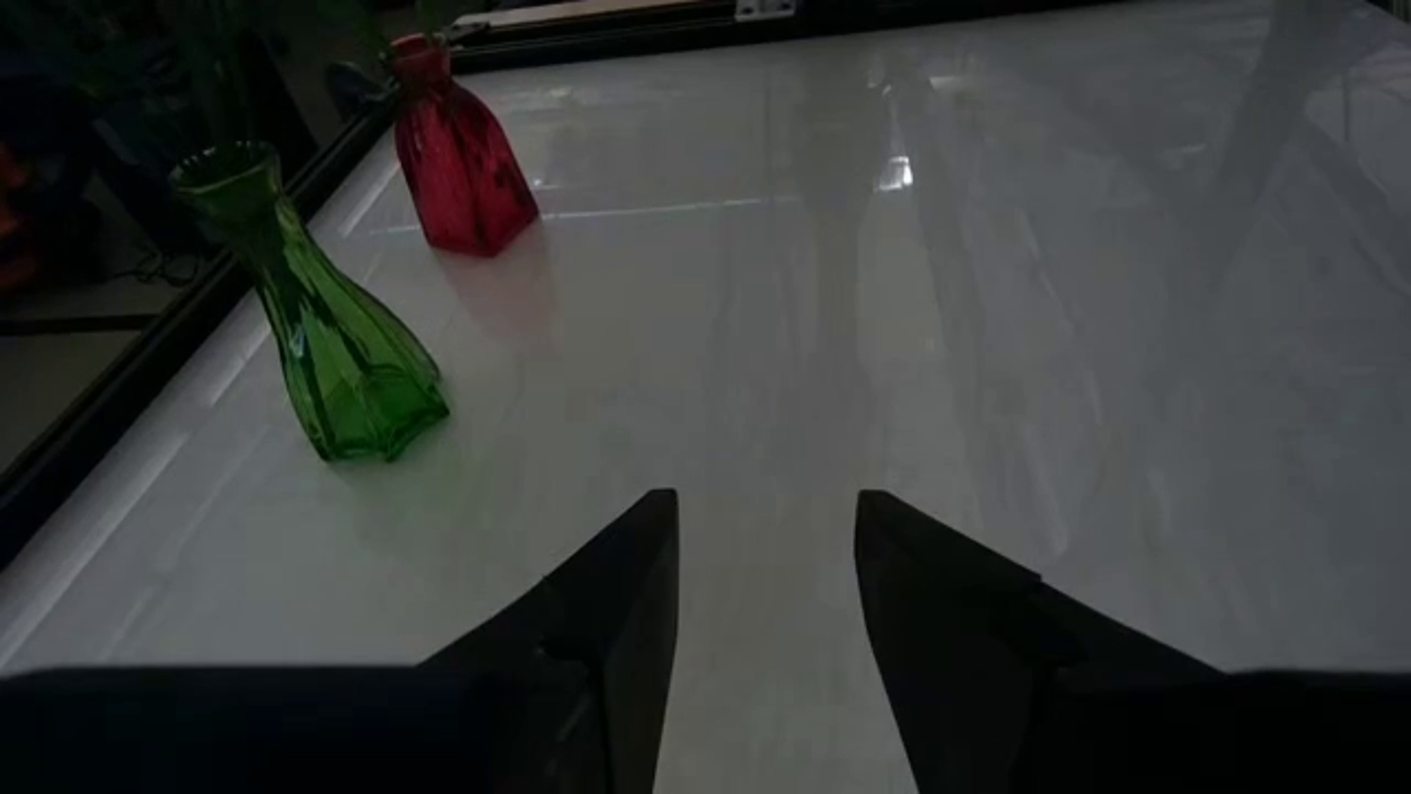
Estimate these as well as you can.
Prompt: Is the red vase at (472, 197) more than 38 mm wide?
(A) Yes
(B) No
Response: (A)

Prompt: The green vase at (360, 367) stays where it is. Does the red vase at (472, 197) need to move up or down in the image to get there?
(A) up
(B) down
Response: (B)

Prompt: If the camera stays put, does the green vase at (360, 367) need to go right or left to end up horizontally centred?
(A) right
(B) left
Response: (A)

